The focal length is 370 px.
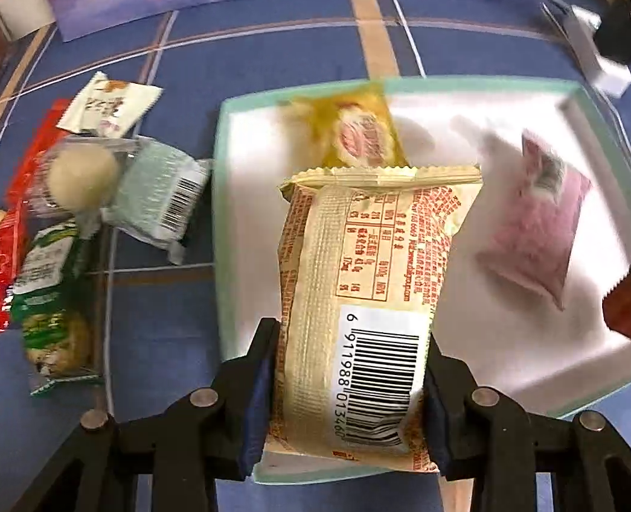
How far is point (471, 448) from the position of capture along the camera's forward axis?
64 millimetres

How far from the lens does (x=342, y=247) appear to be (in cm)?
9.4

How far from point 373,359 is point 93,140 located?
0.802ft

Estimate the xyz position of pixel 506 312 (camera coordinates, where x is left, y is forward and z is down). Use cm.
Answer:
(-11.5, 20.2, 3.6)

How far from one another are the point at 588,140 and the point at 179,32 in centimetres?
39.5

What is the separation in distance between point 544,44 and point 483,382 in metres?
0.343

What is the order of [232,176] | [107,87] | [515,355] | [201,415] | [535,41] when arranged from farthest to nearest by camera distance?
[535,41] > [107,87] > [232,176] > [515,355] > [201,415]

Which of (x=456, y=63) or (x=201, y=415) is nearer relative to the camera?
(x=201, y=415)

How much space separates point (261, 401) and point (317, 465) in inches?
4.72

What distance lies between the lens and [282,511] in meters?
0.172

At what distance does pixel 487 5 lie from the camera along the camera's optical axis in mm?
308

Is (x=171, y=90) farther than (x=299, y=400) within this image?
Yes

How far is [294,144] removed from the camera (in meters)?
0.244

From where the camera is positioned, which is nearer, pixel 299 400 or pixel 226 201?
pixel 299 400

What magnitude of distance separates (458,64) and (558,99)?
0.309 feet

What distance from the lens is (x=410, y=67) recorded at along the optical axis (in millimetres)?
272

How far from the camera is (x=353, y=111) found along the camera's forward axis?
19.6 centimetres

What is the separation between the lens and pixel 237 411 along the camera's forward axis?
0.075 metres

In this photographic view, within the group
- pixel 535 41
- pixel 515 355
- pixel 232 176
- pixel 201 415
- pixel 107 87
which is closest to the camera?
pixel 201 415

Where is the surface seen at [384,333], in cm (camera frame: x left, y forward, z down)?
(-1.6, 8.6, 1.9)

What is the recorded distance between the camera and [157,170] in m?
0.211

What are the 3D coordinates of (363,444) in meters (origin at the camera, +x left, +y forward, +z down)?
(-0.012, 0.086, 0.049)

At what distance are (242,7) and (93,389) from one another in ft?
1.198
